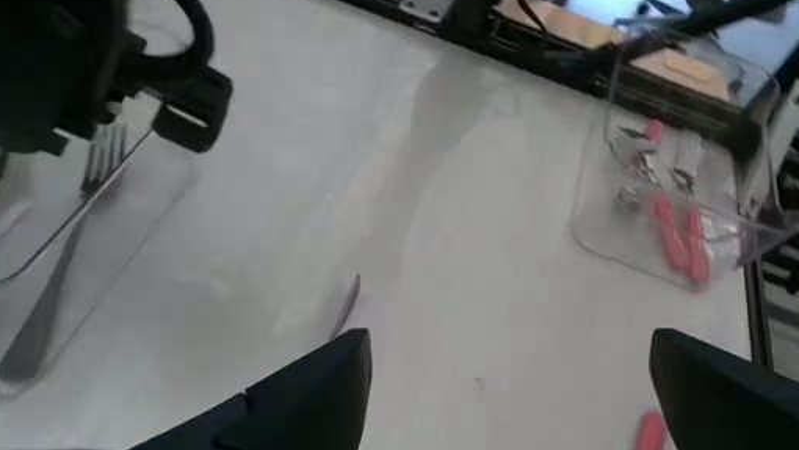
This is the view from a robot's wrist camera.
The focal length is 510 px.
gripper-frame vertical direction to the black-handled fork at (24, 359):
Down
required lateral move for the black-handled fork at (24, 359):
Left
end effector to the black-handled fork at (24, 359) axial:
16.1 centimetres
